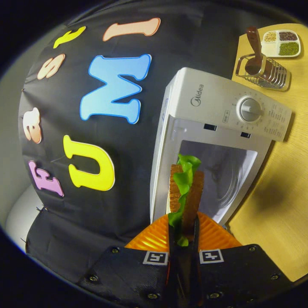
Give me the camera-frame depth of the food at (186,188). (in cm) 11.0
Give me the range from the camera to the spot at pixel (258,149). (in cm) 21.4
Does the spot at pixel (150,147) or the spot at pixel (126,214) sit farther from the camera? spot at pixel (126,214)
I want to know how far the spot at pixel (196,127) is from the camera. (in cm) 18.4
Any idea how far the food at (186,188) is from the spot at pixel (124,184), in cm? 57.8
